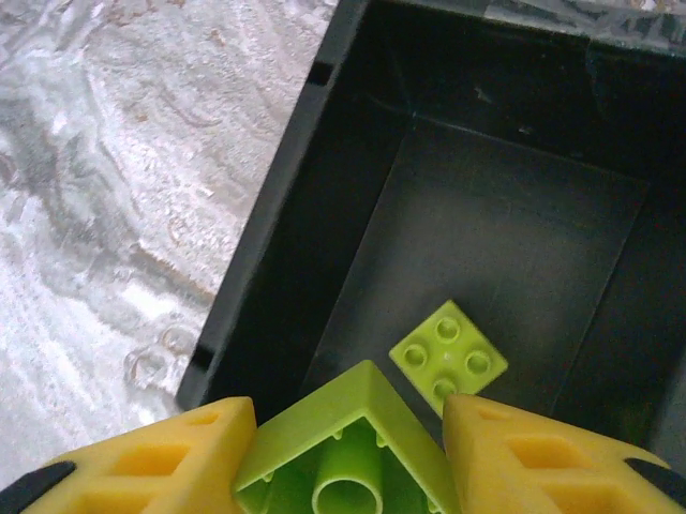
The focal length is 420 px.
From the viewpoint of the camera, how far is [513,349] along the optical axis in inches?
6.53

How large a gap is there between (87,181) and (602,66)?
264mm

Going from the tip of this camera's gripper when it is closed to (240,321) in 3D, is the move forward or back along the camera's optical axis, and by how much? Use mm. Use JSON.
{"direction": "forward", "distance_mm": 30}

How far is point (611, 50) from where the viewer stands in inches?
3.91

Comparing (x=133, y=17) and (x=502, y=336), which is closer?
(x=502, y=336)

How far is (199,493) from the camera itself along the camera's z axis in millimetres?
61

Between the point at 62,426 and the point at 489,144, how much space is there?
273 mm

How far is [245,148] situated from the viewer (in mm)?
218

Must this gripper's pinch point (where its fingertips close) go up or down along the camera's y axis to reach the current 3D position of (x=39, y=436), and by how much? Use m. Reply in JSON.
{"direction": "down", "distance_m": 0.069}

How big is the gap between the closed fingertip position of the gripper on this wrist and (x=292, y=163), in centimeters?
7.0

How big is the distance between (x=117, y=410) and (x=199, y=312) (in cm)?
7.5

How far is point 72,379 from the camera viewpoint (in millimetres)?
239

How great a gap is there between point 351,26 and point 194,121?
0.141 meters

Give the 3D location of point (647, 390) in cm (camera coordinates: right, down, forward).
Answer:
(7.0, 3.1, 9.5)

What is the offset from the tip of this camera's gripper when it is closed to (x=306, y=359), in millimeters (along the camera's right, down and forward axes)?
(-18, 10, 92)

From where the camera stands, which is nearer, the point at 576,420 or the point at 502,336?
the point at 576,420

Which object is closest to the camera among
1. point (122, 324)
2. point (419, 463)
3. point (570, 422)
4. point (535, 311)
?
point (419, 463)

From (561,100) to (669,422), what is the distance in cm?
9.3

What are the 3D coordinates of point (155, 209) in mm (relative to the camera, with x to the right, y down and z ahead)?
(-105, -27, 232)

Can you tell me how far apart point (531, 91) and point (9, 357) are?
31.5 centimetres

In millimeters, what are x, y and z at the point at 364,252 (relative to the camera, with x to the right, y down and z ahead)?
(9, -2, 190)

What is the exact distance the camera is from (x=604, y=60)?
10.3 cm

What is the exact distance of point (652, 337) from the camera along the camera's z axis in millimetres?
105

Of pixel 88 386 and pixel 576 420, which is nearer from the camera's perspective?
pixel 576 420

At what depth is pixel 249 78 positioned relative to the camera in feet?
0.727

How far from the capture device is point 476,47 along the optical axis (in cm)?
11.9

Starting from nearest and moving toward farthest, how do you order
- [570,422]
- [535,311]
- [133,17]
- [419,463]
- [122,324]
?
[419,463]
[570,422]
[535,311]
[122,324]
[133,17]
